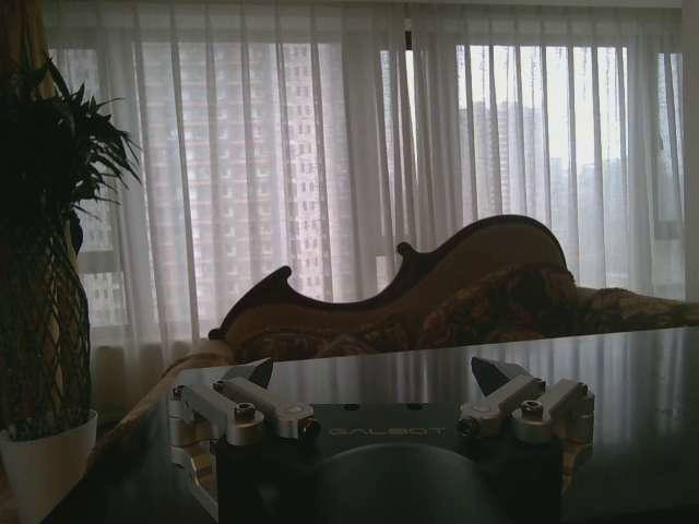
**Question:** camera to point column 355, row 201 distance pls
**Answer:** Maybe 2534 mm.

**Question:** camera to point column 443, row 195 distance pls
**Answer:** Maybe 2640 mm.

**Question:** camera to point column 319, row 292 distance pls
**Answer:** Maybe 2513 mm.

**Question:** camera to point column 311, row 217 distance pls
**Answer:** Maybe 2506 mm.

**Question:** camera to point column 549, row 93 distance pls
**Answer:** Maybe 2702 mm.

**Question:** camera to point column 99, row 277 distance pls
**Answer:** Maybe 2394 mm.

